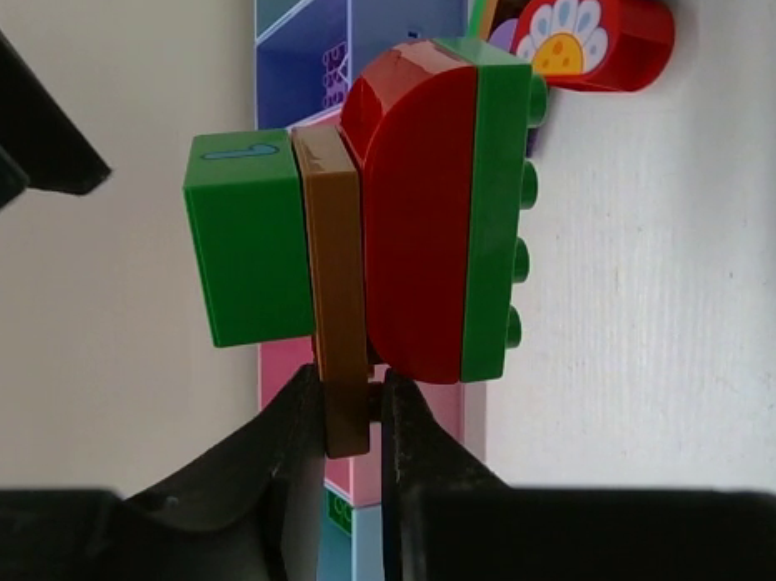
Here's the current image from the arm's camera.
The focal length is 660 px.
Query: If the green lego at (243, 178) were slid straight up to the top edge of the photo, would it still be in the left half?
Result: Yes
Query: If the frame stays fixed, which way must the picture move to put the green lego at (243, 178) in the centre, left or right?
Result: Right
